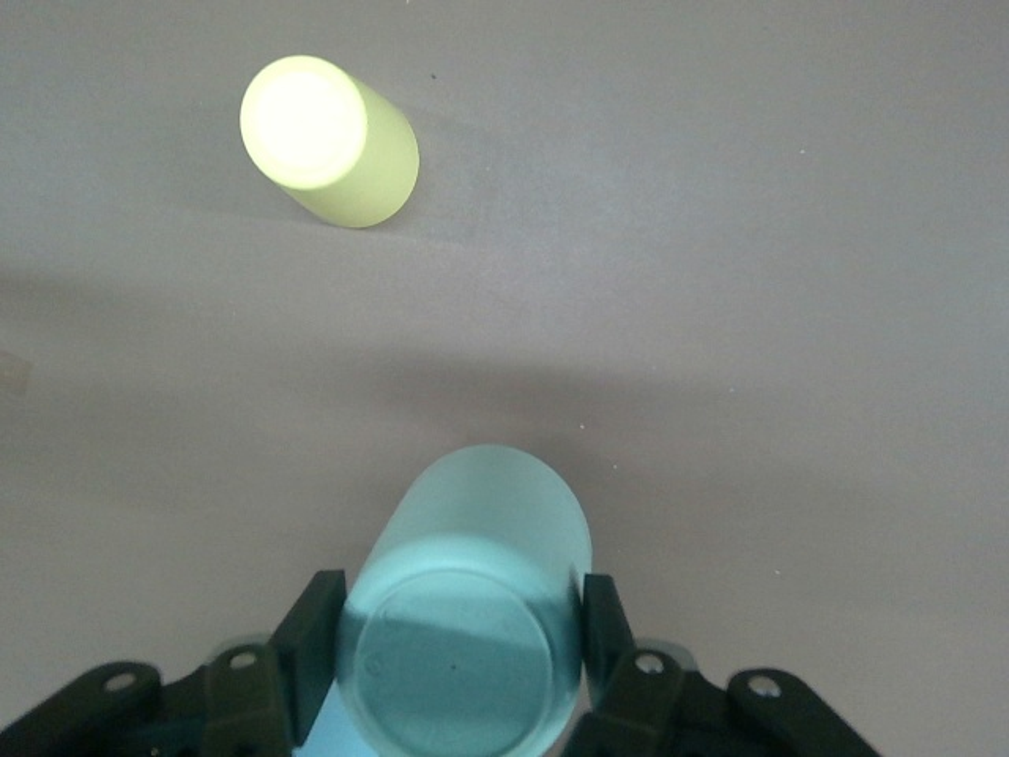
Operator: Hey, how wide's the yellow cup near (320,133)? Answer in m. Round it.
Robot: 0.06 m, roughly.
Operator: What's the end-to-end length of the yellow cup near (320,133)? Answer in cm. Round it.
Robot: About 10 cm, I think.
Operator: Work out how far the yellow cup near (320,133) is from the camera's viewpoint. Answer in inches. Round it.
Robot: I'd estimate 10 in.
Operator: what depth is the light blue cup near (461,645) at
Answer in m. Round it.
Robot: About 0.13 m.
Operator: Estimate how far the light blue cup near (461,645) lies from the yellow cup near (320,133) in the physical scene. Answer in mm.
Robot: Around 222 mm.
